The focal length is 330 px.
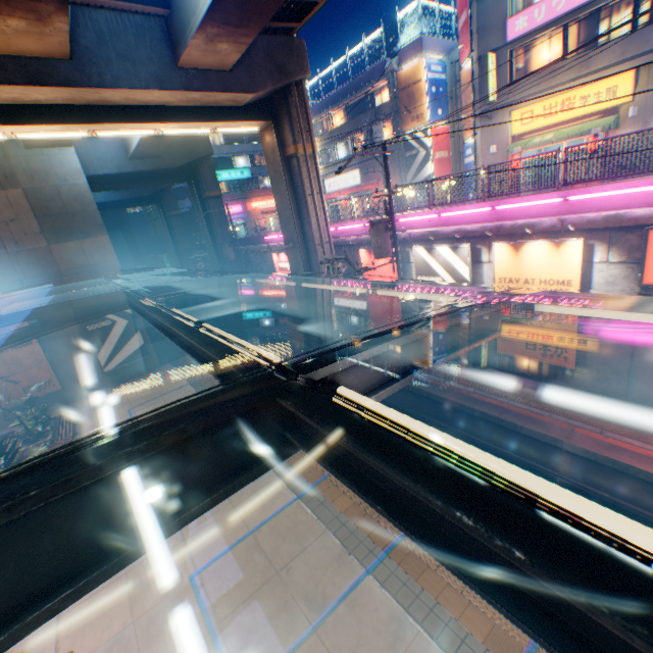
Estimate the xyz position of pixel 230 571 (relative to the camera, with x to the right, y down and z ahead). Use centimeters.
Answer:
(-240, 610, 812)

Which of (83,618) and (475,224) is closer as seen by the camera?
(83,618)

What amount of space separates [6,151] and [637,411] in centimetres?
2965

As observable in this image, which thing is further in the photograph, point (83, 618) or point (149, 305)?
point (83, 618)

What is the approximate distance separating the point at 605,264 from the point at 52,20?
16949 mm

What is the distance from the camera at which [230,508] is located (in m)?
9.98

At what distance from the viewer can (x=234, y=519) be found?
31.3ft

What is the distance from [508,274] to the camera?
11680 millimetres

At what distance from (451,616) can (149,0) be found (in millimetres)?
18879

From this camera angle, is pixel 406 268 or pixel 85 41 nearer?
pixel 85 41

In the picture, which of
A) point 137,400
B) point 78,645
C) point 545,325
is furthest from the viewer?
point 137,400

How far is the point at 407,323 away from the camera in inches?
98.0

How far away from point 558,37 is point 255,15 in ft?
56.6

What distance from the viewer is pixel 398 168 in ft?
97.5

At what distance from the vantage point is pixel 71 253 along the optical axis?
62.3 ft

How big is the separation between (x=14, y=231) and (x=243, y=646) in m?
21.8

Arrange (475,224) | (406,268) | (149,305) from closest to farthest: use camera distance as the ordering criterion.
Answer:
(149,305) < (475,224) < (406,268)

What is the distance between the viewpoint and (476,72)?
66.7 feet

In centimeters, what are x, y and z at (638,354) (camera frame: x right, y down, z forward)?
(964, 87, 1010)

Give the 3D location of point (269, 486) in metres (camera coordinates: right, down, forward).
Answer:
(-1.82, 5.14, 10.52)

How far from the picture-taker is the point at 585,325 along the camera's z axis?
36.0 ft

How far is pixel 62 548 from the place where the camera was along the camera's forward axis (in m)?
1.27

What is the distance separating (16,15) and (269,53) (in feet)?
28.8
